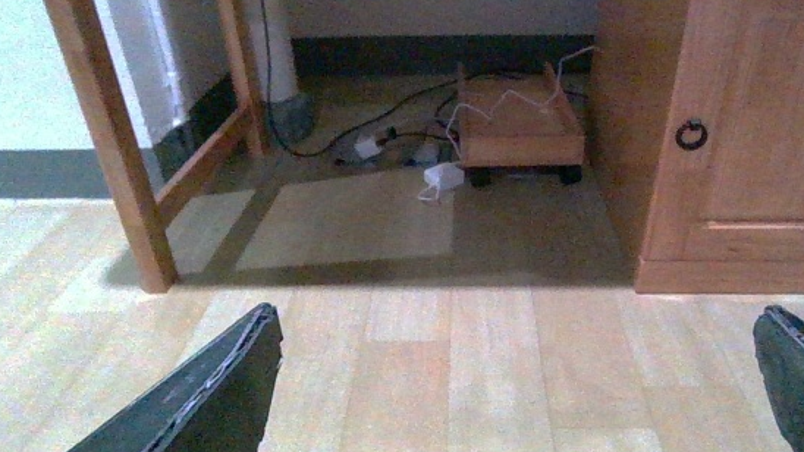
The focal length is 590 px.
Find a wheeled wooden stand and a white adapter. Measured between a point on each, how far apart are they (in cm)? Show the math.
Wheeled wooden stand: at (545, 141), depth ≈ 119.2 cm
White adapter: at (443, 178), depth ≈ 120.8 cm
Gap in the image plane ≈ 21.9 cm
Depth gap = 120.8 − 119.2 = 1.6 cm
Total distance = √(gap in the image plane² + depth gap²) = √(21.9² + 1.6²) = 22.0 cm
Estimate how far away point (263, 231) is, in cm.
107.8
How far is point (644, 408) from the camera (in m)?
0.741
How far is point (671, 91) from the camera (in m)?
0.773
